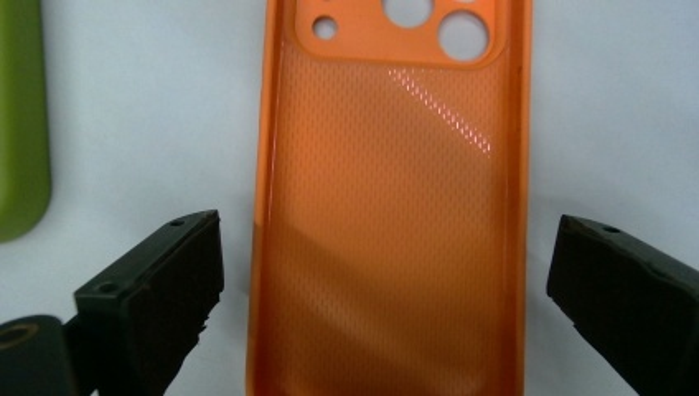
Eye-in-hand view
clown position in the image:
Clown not visible.
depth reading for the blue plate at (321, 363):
Not visible.
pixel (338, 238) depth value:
104 millimetres.
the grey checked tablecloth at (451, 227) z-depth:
Can't see any grey checked tablecloth.
